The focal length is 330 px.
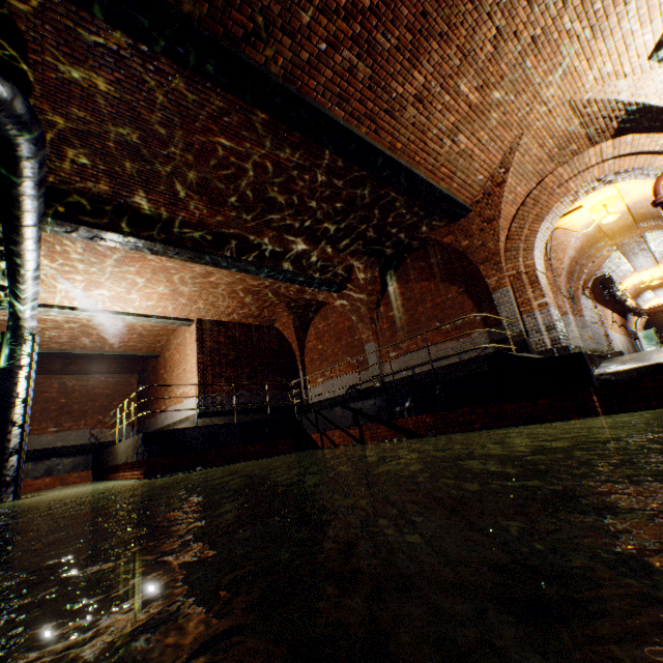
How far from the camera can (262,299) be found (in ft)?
44.2

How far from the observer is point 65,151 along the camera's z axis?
6.01 m

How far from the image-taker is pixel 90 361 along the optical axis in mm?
17531

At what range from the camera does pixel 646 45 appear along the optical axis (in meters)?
5.58

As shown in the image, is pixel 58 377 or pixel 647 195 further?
pixel 58 377

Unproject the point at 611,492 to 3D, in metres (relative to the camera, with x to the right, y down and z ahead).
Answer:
(4.63, 2.66, 5.48)

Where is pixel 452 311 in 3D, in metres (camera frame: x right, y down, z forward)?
(3.77, -0.63, 10.34)

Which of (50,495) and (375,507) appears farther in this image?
(50,495)

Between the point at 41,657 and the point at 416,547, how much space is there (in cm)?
982

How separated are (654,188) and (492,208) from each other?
309cm

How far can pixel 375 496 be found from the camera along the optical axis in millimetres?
9188

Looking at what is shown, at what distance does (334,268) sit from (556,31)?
24.7 feet

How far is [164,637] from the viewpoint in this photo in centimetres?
756

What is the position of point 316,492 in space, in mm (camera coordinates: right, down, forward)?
(-502, 5387, 11086)

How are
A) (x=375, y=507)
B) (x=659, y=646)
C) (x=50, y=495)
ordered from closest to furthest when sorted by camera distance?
(x=659, y=646), (x=375, y=507), (x=50, y=495)

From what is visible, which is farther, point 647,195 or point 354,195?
point 647,195

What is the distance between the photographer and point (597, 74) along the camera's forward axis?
609 cm

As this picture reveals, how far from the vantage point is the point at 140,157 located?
6.39 metres

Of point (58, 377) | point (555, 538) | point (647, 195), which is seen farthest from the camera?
point (58, 377)

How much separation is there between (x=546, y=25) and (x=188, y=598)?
13993mm

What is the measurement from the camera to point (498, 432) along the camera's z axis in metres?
6.88

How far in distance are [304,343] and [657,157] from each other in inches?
507

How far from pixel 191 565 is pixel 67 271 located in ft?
29.0
